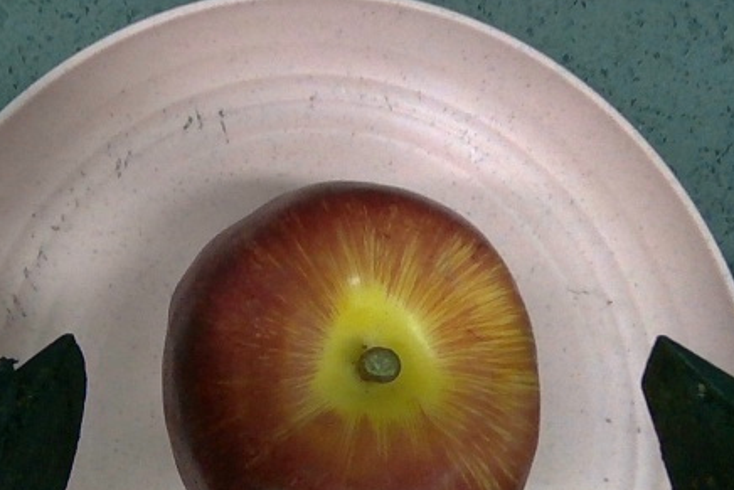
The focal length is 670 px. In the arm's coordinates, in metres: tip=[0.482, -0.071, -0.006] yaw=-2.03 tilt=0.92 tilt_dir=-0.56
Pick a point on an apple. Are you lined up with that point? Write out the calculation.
Apple: pixel (351, 383)
Where the gripper would land, going straight down: (345, 374)
Error right in the image ~ 0.002 m
Error up in the image ~ -0.001 m
Image right, in the arm's axes = (cos(yaw), sin(yaw)) = (cos(-2.03), sin(-2.03)) = (-0.443, -0.896)
Image up, in the arm's axes = (-sin(yaw), cos(yaw)) = (0.896, -0.443)
Move = error right * image right + error up * image up = 0.002 * (-0.443, -0.896) + (-0.001) * (0.896, -0.443) = (-0.002, -0.001) m
New position = tip + move = (0.482, -0.071) + (-0.002, -0.001) = (0.480, -0.072) m
Length of the move = sqrt((-0.002)**2 + (-0.001)**2) = 0.002 m
Lined up (within 0.02 m)? 0.002 < 0.02, so yes
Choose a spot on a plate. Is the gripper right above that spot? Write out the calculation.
Plate: pixel (73, 211)
Where the gripper would land, going straight down: (345, 374)
Error right in the image ~ -0.059 m
Error up in the image ~ 0.050 m
Image right, in the arm's axes = (cos(yaw), sin(yaw)) = (cos(-2.03), sin(-2.03)) = (-0.443, -0.896)
Image up, in the arm's axes = (-sin(yaw), cos(yaw)) = (0.896, -0.443)
Move = error right * image right + error up * image up = -0.059 * (-0.443, -0.896) + 0.050 * (0.896, -0.443) = (0.071, 0.031) m
New position = tip + move = (0.482, -0.071) + (0.071, 0.031) = (0.553, -0.040) m
Length of the move = sqrt(0.071**2 + 0.031**2) = 0.077 m
Lined up (within 0.02 m)? 0.077 >= 0.02, so no
